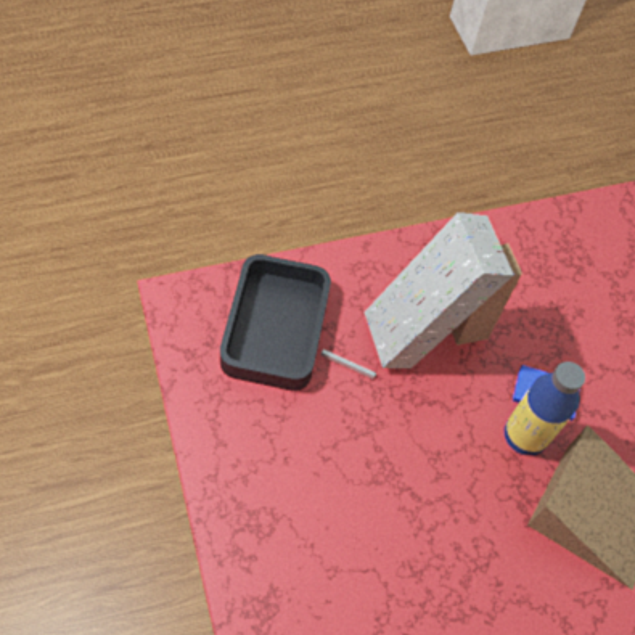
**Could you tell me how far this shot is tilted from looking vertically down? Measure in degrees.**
30°

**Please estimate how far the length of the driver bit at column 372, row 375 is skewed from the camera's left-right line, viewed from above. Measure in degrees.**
25°

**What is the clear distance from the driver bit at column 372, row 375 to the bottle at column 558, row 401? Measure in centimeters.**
16 cm

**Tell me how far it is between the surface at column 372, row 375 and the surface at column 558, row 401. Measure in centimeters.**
23 cm

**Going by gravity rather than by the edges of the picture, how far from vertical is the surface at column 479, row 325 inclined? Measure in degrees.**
0°

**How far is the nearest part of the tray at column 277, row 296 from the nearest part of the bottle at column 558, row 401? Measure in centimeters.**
23 cm

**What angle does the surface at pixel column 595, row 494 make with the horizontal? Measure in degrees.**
29°

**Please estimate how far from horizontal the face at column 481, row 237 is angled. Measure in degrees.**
23°

